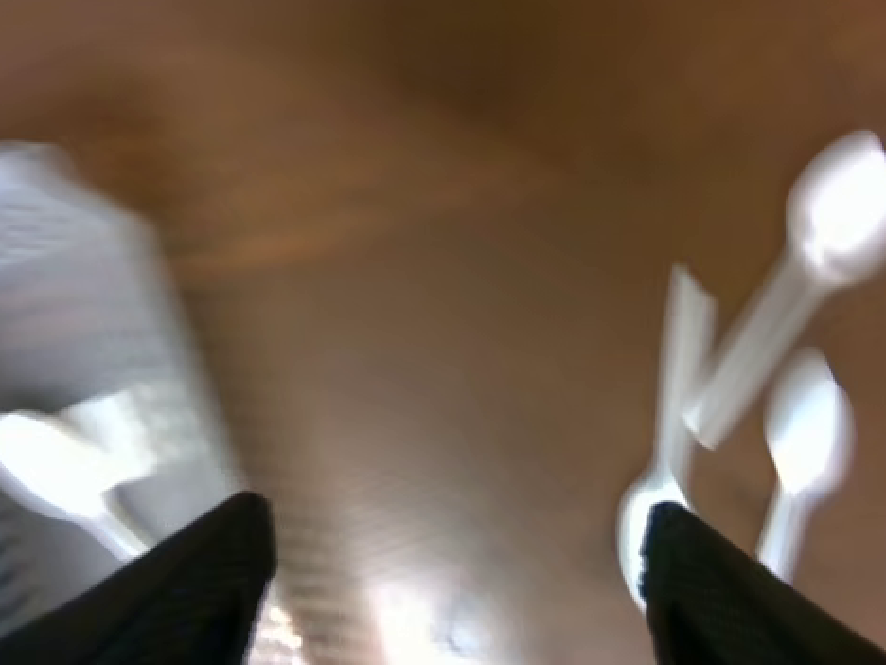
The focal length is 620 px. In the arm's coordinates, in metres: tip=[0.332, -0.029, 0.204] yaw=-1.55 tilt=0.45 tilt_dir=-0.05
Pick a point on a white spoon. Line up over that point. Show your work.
White spoon: at (50, 468)
Going straight down, the gripper lands at: (442, 398)
Error right in the image ≈ -0.190 m
Error up in the image ≈ -0.034 m
Image right, in the arm's axes = (cos(yaw), sin(yaw)) = (cos(-1.55), sin(-1.55)) = (0.021, -1.000)
Image up, in the arm's axes = (-sin(yaw), cos(yaw)) = (1.000, 0.021)
Move = error right × image right + error up × image up = -0.190 × (0.021, -1.000) + (-0.034) × (1.000, 0.021) = (-0.038, 0.189) m
Goal = tip + move = (0.332, -0.029) + (-0.038, 0.189) = (0.294, 0.160) m
Length of the move = √((-0.038)² + 0.189²) = 0.193 m
Lined up before the move (within 0.02 m)? 0.193 ≥ 0.02, so no
